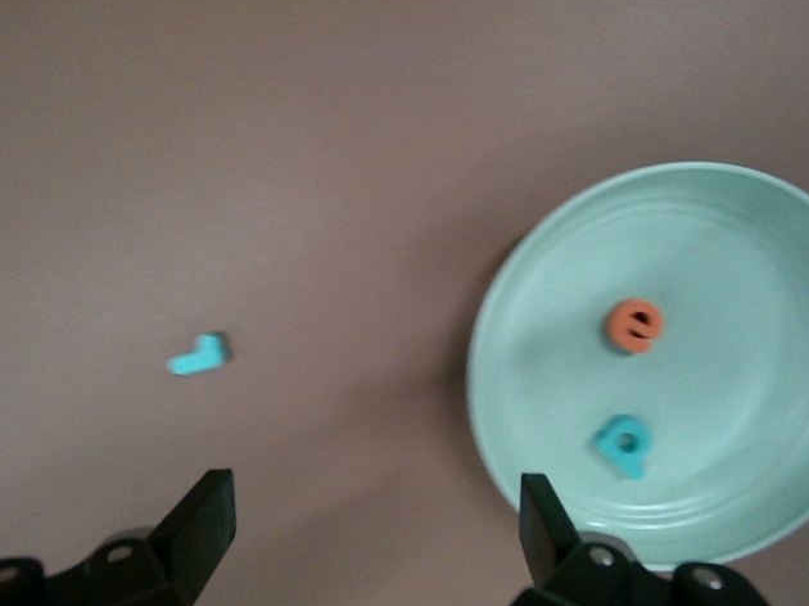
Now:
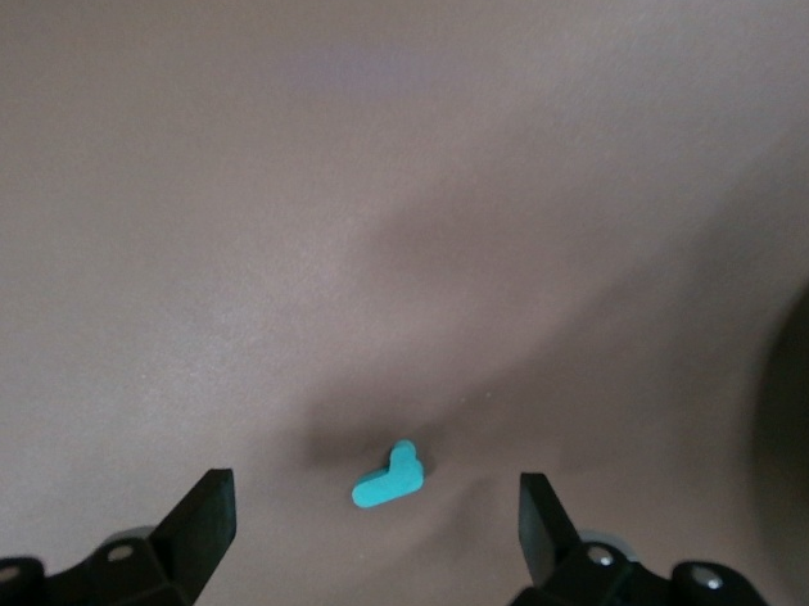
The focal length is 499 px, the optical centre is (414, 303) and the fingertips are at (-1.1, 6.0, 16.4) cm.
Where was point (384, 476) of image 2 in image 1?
[192, 354]
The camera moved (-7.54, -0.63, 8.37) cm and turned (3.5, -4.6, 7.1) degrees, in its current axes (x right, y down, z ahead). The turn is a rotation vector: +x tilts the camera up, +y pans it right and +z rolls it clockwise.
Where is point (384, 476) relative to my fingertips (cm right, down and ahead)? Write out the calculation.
Same point in image 1: (192, 354)
Lens distortion: small
Corrected for the turn = (192, 354) rotated by (-3.5, 4.6, -7.1) degrees = (246, 407)
Shift in x = 246 - 384 = -138 px
Pixels from centre = 246 - 414 = -168 px
Depth = (focal length * move right - pixels from centre * move ahead) / shift = (499 * (-7.54) - (-168) * 8.37) / (-138) = (-3762.46 - (-1406.16)) / (-138) = -2356.3 / (-138) = 17.1 cm
Right of the camera = (x - centre x) * depth / focal length = (384 - 414) * 17.1 / 499 = -1.0 cm
Down from the camera = (y - centre y) * depth / focal length = (476 - 303) * 17.1 / 499 = 5.9 cm
From the fingertips = (right, down, depth) - fingertips = (-1.0, 5.9, 17.1) - (-1.1, 6.0, 16.4) = (0.1, -0.1, 0.7) cm
If I closed now, would that point be between the fingertips? maybe
